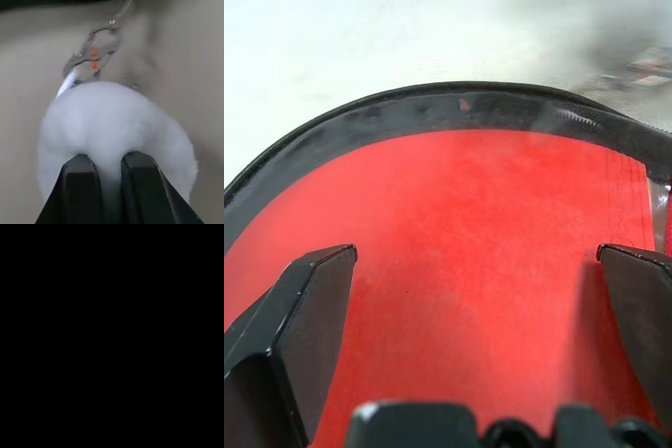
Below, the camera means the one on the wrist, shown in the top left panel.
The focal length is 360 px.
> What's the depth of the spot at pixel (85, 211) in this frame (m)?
0.067m
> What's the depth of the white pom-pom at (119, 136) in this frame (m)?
0.088m
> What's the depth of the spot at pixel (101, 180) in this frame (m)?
0.083m
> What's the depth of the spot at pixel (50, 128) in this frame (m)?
0.099m
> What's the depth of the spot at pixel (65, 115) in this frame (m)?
0.096m
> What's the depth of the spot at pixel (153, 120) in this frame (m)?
0.098m
